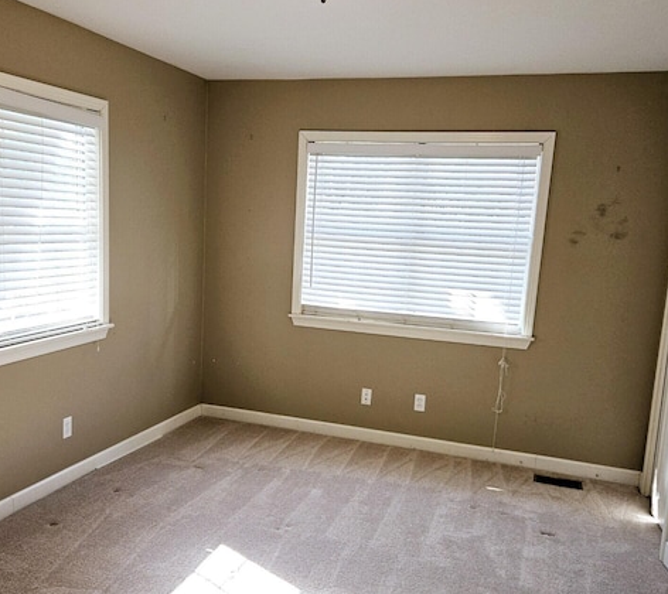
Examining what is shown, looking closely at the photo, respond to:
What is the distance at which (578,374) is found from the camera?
12.0 feet

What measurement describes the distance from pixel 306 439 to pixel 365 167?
1.92 m

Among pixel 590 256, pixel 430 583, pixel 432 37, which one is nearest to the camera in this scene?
pixel 430 583

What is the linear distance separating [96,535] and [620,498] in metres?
2.87

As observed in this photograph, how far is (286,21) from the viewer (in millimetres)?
2939

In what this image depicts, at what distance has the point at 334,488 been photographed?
136 inches

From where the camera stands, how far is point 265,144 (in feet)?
14.0

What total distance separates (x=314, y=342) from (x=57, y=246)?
1.76 metres

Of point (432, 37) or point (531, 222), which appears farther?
point (531, 222)

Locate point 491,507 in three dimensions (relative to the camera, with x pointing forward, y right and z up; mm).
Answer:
(3270, 890, -1185)

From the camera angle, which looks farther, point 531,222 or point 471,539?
point 531,222

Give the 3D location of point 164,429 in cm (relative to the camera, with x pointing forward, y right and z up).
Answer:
(423, -117, -92)

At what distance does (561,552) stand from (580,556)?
0.09 metres

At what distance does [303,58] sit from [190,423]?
8.61ft

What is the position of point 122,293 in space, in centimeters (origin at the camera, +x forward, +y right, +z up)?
(375, -127, 2)

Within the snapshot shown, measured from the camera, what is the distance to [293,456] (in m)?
3.90

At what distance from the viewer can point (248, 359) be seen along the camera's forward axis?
449cm

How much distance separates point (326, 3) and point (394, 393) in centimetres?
247

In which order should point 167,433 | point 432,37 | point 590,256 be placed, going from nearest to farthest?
point 432,37, point 590,256, point 167,433

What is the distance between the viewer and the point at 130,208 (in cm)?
375

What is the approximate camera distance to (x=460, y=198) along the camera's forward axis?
383 cm

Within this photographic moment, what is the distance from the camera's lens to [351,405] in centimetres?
425

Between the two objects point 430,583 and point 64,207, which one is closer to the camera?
point 430,583
